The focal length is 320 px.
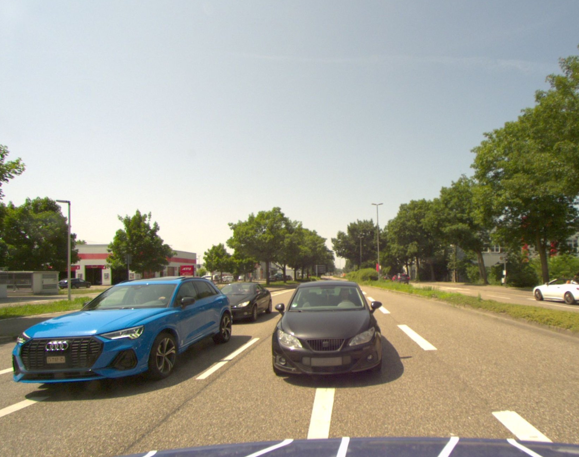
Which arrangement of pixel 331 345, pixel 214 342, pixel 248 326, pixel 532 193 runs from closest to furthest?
pixel 331 345 < pixel 214 342 < pixel 248 326 < pixel 532 193

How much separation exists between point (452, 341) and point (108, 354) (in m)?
6.60

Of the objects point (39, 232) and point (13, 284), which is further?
point (39, 232)

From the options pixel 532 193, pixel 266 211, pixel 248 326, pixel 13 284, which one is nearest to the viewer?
pixel 248 326

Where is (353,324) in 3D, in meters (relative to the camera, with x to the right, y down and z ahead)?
(1.00, 1.48, 4.75)

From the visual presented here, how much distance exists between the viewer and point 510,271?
36377mm

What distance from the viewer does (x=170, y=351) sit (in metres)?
5.44

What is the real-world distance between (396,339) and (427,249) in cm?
5631

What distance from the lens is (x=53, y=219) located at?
117 ft

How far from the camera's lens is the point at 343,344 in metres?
4.26

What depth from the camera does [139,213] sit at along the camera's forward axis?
40.1 m

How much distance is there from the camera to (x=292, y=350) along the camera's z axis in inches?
173

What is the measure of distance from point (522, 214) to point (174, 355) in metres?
26.8

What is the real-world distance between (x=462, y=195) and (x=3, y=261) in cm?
4662

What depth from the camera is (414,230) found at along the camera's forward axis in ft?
186

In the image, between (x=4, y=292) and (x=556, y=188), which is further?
(x=4, y=292)

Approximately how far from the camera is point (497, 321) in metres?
8.93

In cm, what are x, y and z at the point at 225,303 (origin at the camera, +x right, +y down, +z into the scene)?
(-153, 189, 820)

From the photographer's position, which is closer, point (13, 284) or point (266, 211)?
point (13, 284)

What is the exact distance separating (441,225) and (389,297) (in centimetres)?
2234

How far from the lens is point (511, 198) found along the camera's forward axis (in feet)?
73.0

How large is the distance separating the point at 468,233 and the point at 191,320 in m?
37.1

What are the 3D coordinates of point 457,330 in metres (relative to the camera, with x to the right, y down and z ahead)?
(4.70, 2.80, 8.05)
